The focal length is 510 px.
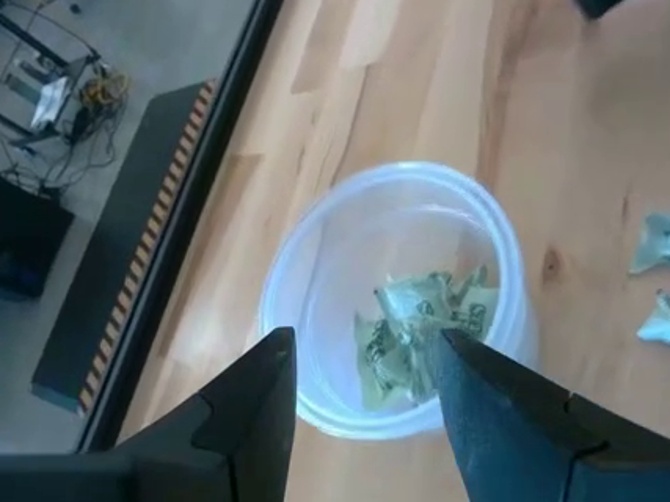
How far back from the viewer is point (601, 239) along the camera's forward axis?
0.233m

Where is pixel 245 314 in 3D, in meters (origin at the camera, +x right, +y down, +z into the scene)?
(-0.060, 0.043, 0.339)

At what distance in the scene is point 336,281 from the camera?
0.737 feet

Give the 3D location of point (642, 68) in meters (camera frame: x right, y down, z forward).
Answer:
(0.153, -0.091, 0.257)

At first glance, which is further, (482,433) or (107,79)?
(107,79)

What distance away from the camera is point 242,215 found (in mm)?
385

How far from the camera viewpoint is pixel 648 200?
229 mm

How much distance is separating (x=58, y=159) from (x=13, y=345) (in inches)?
42.99

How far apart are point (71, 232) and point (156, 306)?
7.542 feet

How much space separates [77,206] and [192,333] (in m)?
2.422

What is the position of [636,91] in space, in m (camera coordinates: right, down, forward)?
(0.148, -0.078, 0.253)

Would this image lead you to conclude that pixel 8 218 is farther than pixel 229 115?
Yes

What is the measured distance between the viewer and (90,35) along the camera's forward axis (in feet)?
10.825

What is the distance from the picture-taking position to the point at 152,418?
347mm

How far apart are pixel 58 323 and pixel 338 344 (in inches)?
88.31

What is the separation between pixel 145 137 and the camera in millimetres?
2334

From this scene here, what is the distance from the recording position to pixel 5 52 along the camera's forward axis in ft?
10.710

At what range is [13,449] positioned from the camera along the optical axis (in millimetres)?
1936

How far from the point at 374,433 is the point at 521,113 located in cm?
20.2

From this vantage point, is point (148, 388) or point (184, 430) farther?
point (148, 388)

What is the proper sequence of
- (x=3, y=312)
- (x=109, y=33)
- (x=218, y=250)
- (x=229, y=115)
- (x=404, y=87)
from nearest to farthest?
(x=404, y=87) → (x=218, y=250) → (x=229, y=115) → (x=3, y=312) → (x=109, y=33)

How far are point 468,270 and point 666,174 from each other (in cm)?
9.6

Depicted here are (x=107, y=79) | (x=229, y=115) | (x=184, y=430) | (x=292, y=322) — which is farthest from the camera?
(x=107, y=79)
